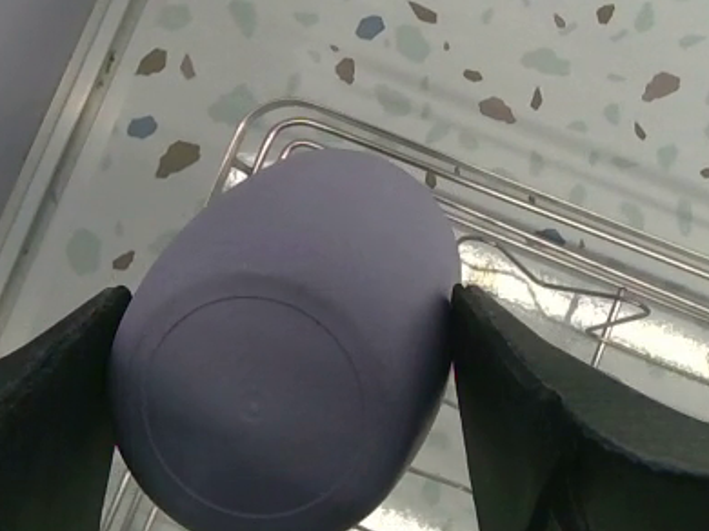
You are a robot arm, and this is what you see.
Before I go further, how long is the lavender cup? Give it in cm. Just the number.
8.5
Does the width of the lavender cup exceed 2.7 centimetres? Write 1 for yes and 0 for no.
1
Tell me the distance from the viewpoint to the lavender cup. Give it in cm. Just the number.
11.2
